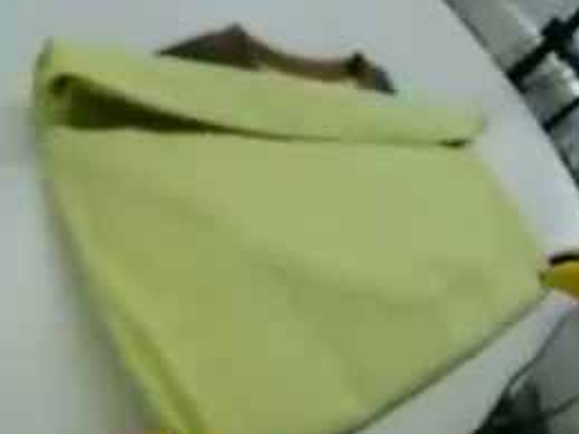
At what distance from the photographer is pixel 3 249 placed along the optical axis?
0.13 meters

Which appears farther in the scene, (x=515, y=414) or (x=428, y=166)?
(x=515, y=414)

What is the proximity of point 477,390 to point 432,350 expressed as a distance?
0.05 m

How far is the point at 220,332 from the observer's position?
0.16 metres

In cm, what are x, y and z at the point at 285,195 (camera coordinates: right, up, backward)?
(-0.2, 1.0, -21.8)

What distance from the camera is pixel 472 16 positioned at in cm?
408.6

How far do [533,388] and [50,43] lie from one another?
114.4cm

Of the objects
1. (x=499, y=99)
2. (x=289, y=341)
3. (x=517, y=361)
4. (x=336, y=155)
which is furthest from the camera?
(x=499, y=99)

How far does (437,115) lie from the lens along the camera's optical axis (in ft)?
1.22

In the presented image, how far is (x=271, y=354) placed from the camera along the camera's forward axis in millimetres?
166

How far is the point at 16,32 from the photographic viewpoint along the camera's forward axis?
186mm

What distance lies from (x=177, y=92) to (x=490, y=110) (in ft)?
1.52

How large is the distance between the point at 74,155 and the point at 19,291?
57mm

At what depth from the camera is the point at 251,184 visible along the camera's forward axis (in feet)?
0.68

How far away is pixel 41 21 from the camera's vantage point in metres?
0.20

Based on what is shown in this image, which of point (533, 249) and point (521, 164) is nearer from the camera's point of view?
point (533, 249)

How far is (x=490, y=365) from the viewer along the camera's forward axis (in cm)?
26.5

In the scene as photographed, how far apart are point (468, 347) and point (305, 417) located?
0.13m

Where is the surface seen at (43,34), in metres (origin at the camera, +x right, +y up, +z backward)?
(-0.114, 0.091, -0.195)

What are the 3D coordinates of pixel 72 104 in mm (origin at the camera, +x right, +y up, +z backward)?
(-81, 45, -165)

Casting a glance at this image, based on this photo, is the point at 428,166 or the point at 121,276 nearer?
the point at 121,276

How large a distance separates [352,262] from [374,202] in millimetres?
52

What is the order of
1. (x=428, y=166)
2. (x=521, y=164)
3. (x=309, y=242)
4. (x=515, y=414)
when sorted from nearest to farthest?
1. (x=309, y=242)
2. (x=428, y=166)
3. (x=521, y=164)
4. (x=515, y=414)
